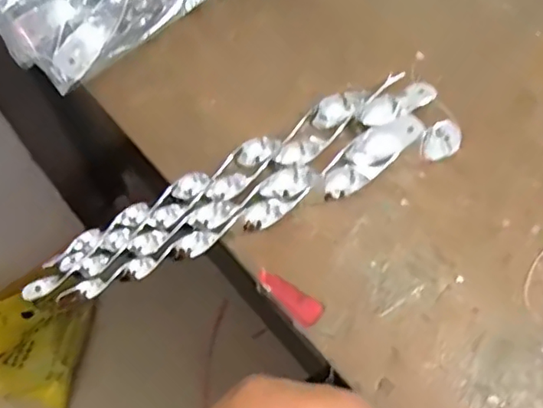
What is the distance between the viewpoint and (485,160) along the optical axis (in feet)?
1.384

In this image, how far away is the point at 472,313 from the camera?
0.357 meters

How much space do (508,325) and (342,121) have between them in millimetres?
179

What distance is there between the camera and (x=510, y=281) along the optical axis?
1.206 feet

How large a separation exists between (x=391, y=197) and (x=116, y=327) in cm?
79.6

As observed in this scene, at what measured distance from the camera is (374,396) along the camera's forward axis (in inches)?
13.05

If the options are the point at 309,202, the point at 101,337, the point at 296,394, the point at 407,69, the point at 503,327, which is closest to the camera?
the point at 296,394

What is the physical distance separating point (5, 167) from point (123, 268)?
65.0 cm

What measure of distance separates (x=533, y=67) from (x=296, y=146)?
8.90 inches

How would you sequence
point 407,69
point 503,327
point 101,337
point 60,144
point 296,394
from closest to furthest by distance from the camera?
point 296,394 → point 503,327 → point 407,69 → point 60,144 → point 101,337

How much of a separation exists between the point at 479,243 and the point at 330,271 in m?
0.104

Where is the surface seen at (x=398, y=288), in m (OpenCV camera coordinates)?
(0.082, 0.055, 0.366)

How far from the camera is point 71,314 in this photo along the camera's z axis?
1.046 meters

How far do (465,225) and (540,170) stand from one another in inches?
3.11

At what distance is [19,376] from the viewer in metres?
1.024

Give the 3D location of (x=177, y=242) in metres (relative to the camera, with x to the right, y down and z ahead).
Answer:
(-0.062, 0.025, 0.370)

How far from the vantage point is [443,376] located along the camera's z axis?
338mm

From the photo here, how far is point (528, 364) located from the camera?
1.117ft

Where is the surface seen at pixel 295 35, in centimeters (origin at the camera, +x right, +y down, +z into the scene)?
(2.0, -14.5, 48.5)

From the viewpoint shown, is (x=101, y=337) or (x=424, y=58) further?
(x=101, y=337)

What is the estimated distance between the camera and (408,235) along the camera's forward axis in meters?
0.385

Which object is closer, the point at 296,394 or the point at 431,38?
the point at 296,394

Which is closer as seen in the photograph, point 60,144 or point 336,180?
point 336,180
